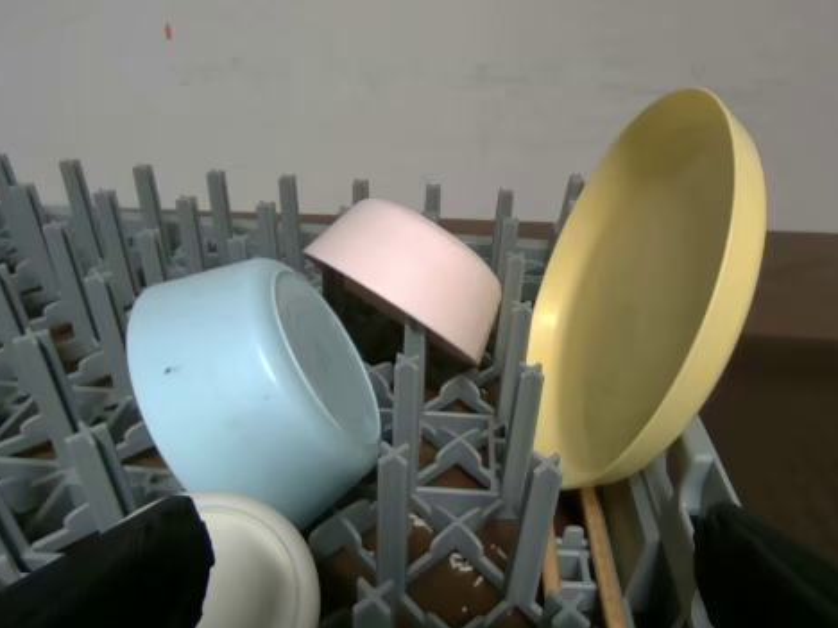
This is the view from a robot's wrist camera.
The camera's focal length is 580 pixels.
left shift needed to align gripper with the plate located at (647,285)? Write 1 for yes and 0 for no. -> 0
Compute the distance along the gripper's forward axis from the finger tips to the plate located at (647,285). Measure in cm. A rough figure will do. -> About 19 cm
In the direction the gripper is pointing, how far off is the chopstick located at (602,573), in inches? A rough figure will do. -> About 4 in
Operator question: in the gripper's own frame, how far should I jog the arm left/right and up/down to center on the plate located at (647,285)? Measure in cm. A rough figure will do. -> Right: 9 cm / down: 3 cm
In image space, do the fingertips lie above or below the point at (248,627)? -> Above
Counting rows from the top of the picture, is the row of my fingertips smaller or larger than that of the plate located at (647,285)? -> Larger
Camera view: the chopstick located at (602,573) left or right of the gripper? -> Right
